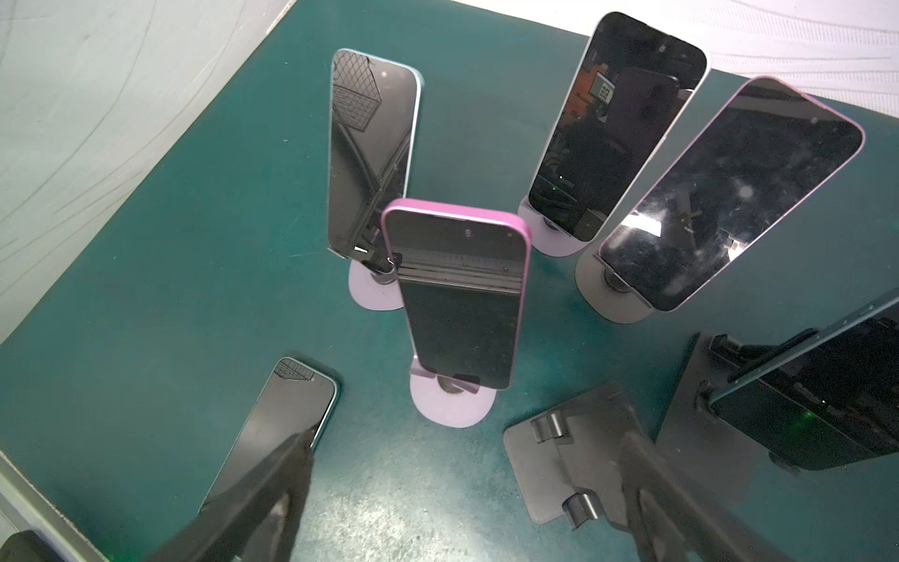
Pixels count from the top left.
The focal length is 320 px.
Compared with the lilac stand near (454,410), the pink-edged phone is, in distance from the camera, closer.
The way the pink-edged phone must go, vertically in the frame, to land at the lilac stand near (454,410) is down.
